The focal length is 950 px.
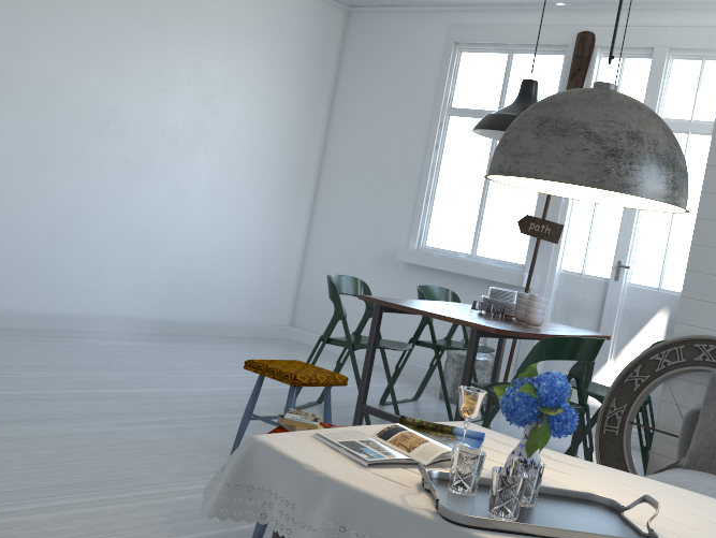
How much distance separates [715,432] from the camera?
14.4 ft

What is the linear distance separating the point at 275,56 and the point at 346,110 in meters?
1.01

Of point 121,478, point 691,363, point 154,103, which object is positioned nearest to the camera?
point 121,478

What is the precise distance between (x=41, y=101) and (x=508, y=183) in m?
5.91

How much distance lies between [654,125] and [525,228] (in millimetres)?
5854

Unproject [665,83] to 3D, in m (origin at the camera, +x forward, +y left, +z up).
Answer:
(7.89, -2.59, 1.56)

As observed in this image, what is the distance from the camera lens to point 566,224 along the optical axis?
27.6 feet

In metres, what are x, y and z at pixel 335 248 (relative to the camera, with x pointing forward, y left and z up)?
(10.17, 0.24, 0.22)

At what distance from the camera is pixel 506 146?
8.77 feet

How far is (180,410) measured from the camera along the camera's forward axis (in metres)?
6.14

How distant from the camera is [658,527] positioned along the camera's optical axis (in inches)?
102

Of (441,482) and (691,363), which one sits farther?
(691,363)

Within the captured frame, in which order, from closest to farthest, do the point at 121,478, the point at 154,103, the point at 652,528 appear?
the point at 652,528 → the point at 121,478 → the point at 154,103

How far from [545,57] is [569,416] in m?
6.57

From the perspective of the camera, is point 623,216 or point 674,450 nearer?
point 674,450

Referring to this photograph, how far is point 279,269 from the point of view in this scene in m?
10.2

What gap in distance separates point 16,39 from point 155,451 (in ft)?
13.6

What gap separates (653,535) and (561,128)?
1092 millimetres

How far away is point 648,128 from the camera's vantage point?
100 inches

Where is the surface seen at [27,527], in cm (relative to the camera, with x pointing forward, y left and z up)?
(373, 127, -99)

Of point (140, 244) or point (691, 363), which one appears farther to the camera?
point (140, 244)

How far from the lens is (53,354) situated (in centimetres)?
722

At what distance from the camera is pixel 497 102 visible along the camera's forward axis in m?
9.04
